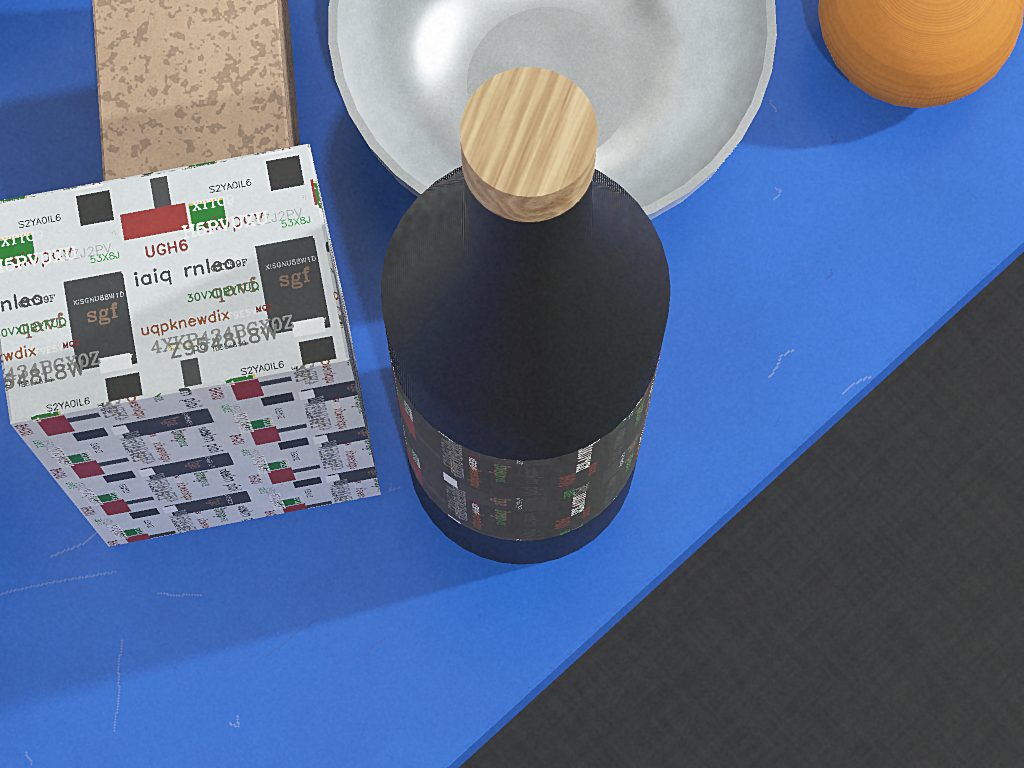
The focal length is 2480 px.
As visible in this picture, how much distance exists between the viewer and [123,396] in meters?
0.659

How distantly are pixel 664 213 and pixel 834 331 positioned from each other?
0.071 metres

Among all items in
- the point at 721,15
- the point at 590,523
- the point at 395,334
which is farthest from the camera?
the point at 721,15

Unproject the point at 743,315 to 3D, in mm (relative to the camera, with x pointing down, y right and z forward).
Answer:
(-23, 79, 841)

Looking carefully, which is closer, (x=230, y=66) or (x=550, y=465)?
(x=550, y=465)

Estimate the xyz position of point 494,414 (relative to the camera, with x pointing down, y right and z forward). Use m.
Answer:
(0.008, -0.004, 0.636)

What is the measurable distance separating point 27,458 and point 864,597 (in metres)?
0.747

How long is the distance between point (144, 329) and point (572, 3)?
0.263 metres

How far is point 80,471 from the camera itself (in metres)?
0.719

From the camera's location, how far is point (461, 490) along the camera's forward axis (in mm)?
731

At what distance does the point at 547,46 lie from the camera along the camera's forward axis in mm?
862

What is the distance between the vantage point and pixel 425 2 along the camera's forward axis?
855 millimetres

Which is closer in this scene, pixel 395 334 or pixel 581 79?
pixel 395 334

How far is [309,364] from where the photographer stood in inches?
26.04

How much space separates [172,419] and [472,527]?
12.8 cm

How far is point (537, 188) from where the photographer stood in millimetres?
534

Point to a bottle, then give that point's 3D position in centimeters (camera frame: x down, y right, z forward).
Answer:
(524,327), at (-1.4, 0.3, 60.7)

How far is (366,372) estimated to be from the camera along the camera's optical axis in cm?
83.6
